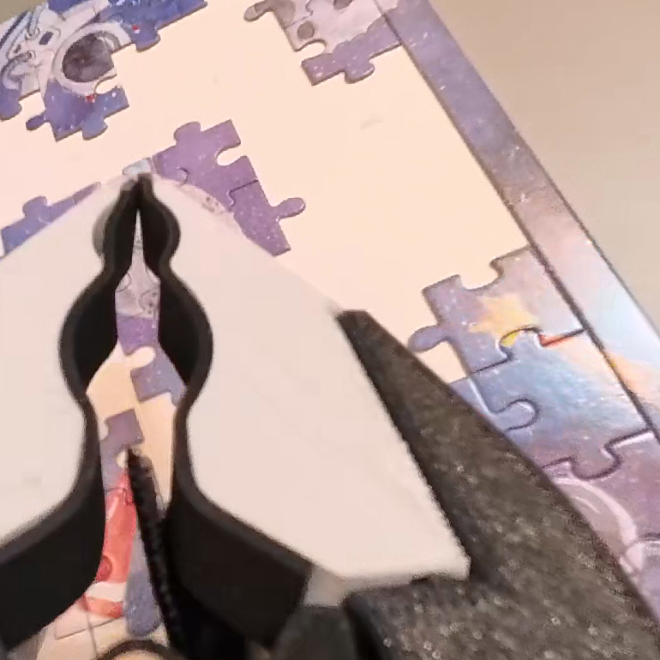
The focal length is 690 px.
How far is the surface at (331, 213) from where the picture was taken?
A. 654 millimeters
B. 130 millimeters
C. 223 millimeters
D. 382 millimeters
C
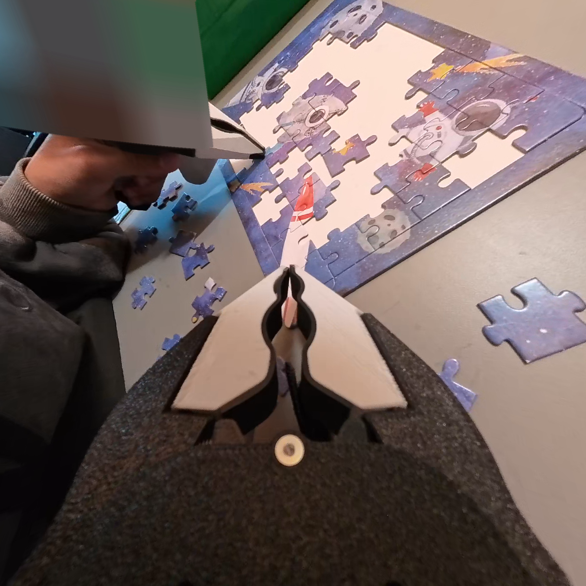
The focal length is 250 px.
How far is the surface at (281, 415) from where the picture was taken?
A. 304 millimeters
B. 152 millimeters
B
